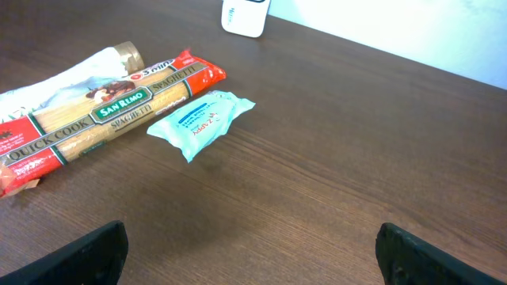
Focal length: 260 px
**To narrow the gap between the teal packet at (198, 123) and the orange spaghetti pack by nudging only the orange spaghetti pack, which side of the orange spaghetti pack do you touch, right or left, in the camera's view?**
left

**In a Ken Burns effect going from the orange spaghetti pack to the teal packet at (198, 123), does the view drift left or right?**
right

